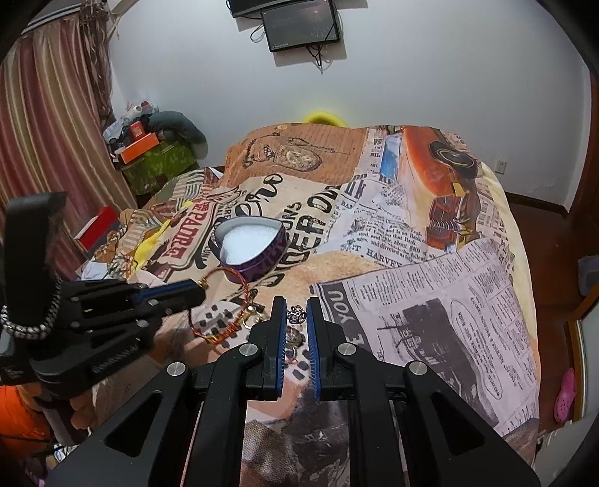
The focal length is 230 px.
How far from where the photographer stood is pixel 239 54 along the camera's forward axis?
1.037 meters

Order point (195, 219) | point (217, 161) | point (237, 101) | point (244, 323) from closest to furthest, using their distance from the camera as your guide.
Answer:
point (244, 323) → point (195, 219) → point (237, 101) → point (217, 161)

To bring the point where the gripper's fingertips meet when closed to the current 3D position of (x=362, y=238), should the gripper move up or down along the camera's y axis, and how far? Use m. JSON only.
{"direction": "up", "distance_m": 0.049}

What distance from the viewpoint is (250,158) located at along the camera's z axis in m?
0.594

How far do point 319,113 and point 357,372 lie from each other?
1.424 metres

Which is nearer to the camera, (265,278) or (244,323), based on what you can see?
(244,323)

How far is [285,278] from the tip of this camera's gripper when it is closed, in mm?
119

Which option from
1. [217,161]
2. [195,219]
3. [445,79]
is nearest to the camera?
[195,219]

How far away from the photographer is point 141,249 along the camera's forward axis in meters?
0.519

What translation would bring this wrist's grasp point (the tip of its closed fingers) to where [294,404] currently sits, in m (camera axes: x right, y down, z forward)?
(0.000, 0.078, 0.012)

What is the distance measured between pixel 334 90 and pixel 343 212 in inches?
44.37

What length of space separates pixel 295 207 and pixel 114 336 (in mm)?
308

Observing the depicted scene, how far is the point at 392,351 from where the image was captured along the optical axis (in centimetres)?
17.9

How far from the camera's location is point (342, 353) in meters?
0.076

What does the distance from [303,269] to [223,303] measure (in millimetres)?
95

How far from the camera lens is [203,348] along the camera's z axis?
18.7 cm

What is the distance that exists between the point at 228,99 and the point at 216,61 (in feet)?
0.982

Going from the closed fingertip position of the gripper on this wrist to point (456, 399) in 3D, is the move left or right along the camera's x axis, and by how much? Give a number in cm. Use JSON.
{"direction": "right", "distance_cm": 4.9}

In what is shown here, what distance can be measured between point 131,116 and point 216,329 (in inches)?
70.12

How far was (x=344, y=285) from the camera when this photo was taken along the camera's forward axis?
0.798ft

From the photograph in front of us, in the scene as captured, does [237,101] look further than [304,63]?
Yes

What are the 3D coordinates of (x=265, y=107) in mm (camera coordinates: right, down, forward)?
(-169, -902, 1285)

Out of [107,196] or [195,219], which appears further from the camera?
[107,196]

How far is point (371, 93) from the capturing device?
1.042 metres

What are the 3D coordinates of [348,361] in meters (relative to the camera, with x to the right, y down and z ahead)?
(0.020, 0.039, 0.072)

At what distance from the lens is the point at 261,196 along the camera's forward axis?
0.441 meters

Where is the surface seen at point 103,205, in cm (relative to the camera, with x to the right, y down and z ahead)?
(-148.3, -33.5, 135.8)
